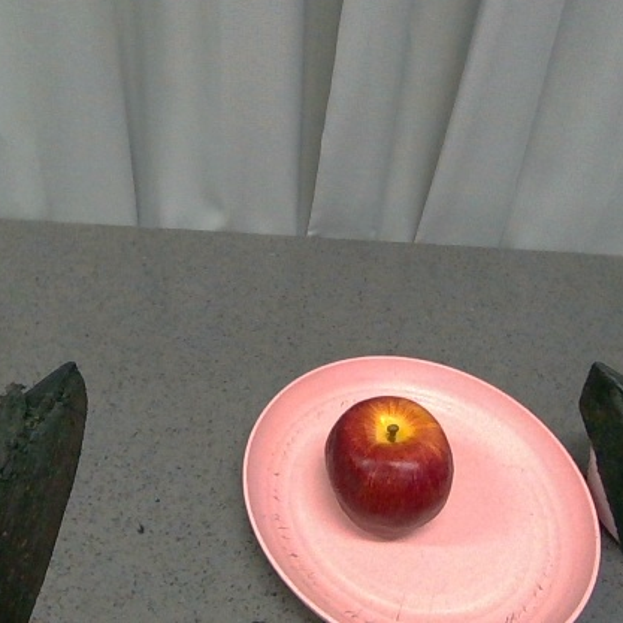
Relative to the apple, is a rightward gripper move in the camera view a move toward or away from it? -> toward
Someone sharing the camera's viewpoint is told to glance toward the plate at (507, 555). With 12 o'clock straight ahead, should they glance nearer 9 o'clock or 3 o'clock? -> 3 o'clock
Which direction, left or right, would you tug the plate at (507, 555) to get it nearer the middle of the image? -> left
